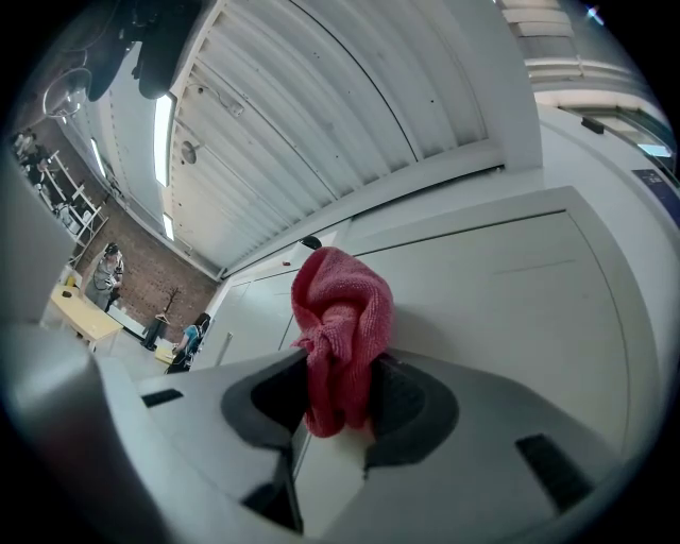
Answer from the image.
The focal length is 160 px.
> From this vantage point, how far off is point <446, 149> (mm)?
~765 mm
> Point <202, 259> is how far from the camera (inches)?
~133.8 in
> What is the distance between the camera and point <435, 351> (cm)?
~8.7 cm
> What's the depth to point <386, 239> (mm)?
~177 mm
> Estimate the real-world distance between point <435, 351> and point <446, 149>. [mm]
~1232 mm
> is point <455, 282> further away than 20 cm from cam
No
